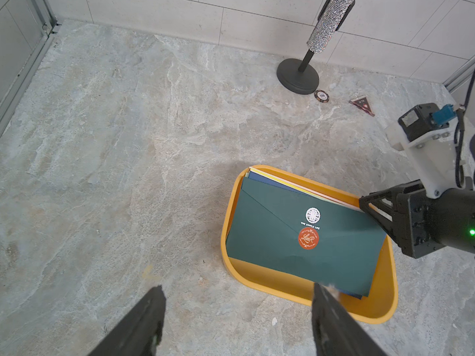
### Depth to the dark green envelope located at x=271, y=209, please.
Looks like 30.2cm.

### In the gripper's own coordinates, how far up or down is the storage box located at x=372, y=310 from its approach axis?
It's 20.2cm down in the gripper's frame.

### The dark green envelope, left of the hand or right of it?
Right, I think.

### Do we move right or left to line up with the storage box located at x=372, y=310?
That's right.

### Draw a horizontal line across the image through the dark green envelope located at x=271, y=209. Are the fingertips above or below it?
In the image, the fingertips are below the dark green envelope located at x=271, y=209.

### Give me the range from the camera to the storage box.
I'd say 29.2cm.

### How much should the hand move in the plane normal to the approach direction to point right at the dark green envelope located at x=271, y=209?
Go 4.3cm to the right and 9.8cm down.

